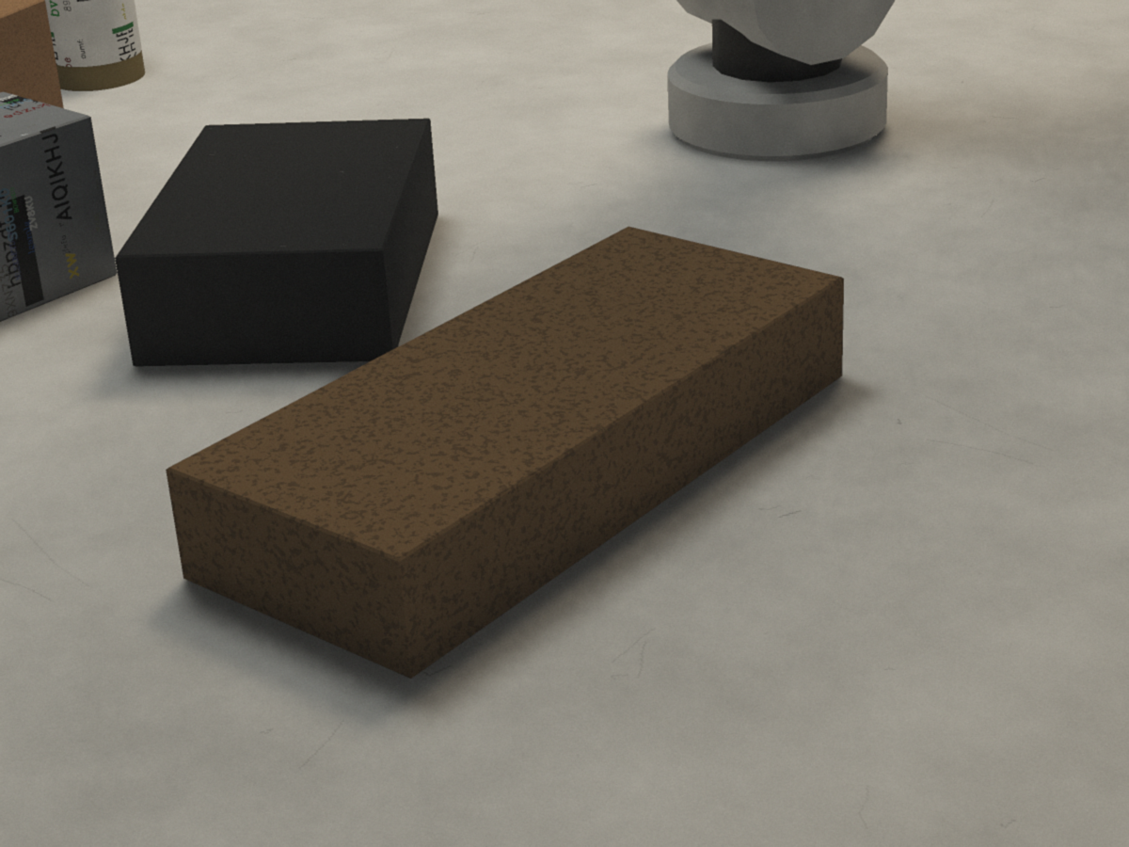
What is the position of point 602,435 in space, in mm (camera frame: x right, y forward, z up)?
(12, 629, -4)

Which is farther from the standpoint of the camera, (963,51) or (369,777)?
(963,51)

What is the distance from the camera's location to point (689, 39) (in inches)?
46.37

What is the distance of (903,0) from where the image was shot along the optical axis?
4.049ft

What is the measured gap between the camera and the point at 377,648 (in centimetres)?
58.5

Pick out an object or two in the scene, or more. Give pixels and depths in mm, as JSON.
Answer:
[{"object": "box", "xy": [503, 443], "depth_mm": 623}]

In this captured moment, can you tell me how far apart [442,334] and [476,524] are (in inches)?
5.21

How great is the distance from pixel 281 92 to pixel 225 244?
36.8 centimetres

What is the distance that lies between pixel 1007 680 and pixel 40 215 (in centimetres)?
48.2

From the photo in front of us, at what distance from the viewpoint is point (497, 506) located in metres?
0.593

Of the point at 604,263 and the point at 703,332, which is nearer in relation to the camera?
the point at 703,332

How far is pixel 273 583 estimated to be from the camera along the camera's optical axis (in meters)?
0.607

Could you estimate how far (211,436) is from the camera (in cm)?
73.3

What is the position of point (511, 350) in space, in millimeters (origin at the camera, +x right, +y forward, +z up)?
(-19, 687, 26)

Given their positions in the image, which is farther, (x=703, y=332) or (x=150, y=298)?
(x=150, y=298)

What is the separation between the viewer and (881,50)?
1139 millimetres

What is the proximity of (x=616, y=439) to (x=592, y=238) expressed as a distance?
27.3cm

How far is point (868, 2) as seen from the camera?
96.1 cm
